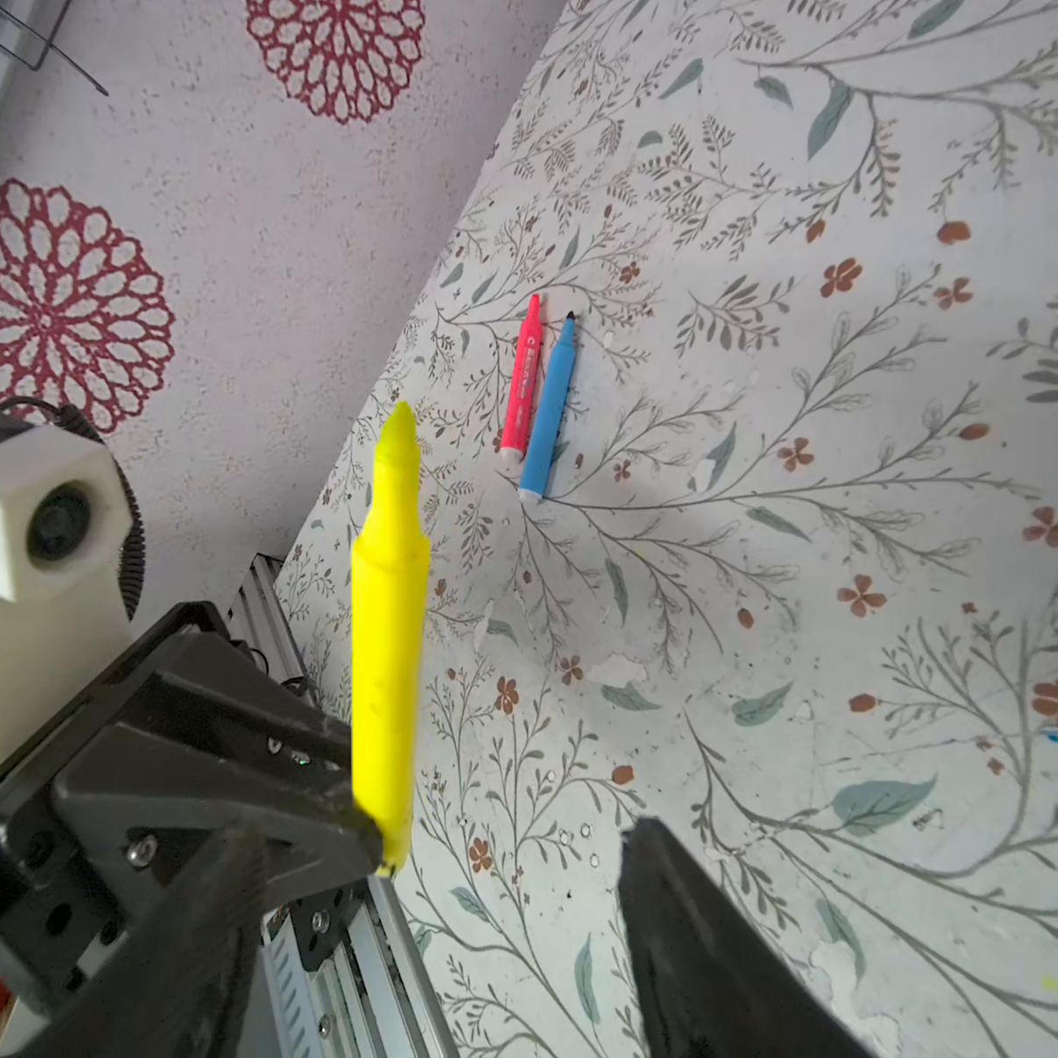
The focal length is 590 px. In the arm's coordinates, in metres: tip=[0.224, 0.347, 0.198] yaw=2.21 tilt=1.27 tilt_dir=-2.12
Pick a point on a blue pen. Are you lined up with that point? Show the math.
Blue pen: at (547, 424)
Going straight down, the gripper lands at: (863, 902)
Offset right in the picture ≈ -0.081 m
Offset up in the picture ≈ 0.240 m
Picture right, in the arm's axes = (cos(yaw), sin(yaw)) = (cos(2.21), sin(2.21)) = (-0.597, 0.803)
Picture up, in the arm's axes = (-sin(yaw), cos(yaw)) = (-0.803, -0.597)
Move = offset right × picture right + offset up × picture up = -0.081 × (-0.597, 0.803) + 0.240 × (-0.803, -0.597) = (-0.144, -0.208) m
Goal = tip + move = (0.224, 0.347) + (-0.144, -0.208) = (0.080, 0.139) m
Length of the move = √((-0.144)² + (-0.208)²) = 0.253 m
Lined up (within 0.02 m)? 0.253 ≥ 0.02, so no
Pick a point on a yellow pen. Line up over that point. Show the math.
Yellow pen: at (388, 553)
Going straight down, the gripper lands at: (863, 902)
Offset right in the picture ≈ 0.007 m (as if seen from straight overhead; perspective puts the point's pixel left of the landing spot)
Offset up in the picture ≈ 0.042 m
Picture right, in the arm's axes = (cos(yaw), sin(yaw)) = (cos(2.21), sin(2.21)) = (-0.597, 0.803)
Picture up, in the arm's axes = (-sin(yaw), cos(yaw)) = (-0.803, -0.597)
Move = offset right × picture right + offset up × picture up = 0.007 × (-0.597, 0.803) + 0.042 × (-0.803, -0.597) = (-0.038, -0.019) m
Goal = tip + move = (0.224, 0.347) + (-0.038, -0.019) = (0.186, 0.328) m
Length of the move = √((-0.038)² + (-0.019)²) = 0.042 m
Lined up to begin with (within 0.02 m)? 0.042 ≥ 0.02, so no
